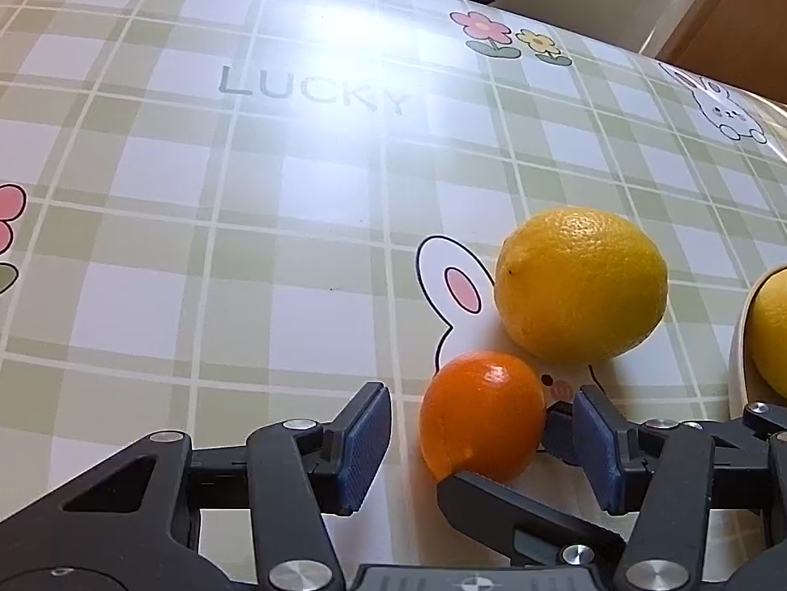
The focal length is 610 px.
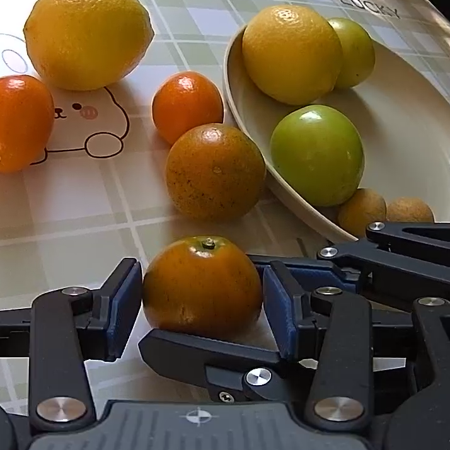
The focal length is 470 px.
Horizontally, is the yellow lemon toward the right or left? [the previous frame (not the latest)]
Right
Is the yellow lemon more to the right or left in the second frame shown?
Left
